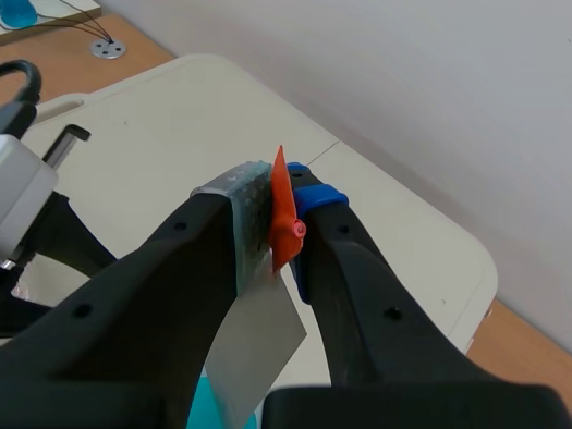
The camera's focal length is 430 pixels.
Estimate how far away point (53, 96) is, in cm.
83.3
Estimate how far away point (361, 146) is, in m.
0.769
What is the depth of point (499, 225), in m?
0.672
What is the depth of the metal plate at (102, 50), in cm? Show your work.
Physical size: about 7.3 cm
Edge pixels: (90, 48), (125, 48)
Size in pixels = 125 - 90 = 35 px
Distance from the camera = focal length * physical size / size in pixels = 430 * 7.3 / 35 = 89.7 cm
